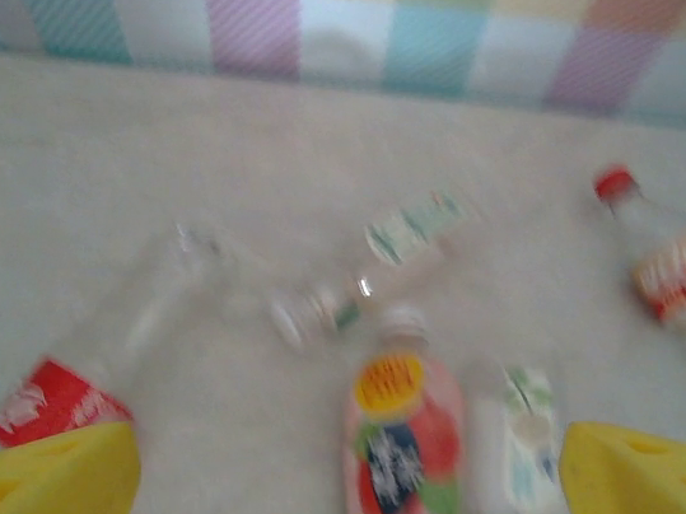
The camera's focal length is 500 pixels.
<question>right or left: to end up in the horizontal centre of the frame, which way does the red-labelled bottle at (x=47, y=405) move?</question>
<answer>Right.</answer>
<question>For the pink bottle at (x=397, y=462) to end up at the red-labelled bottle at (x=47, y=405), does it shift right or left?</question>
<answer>Left.</answer>
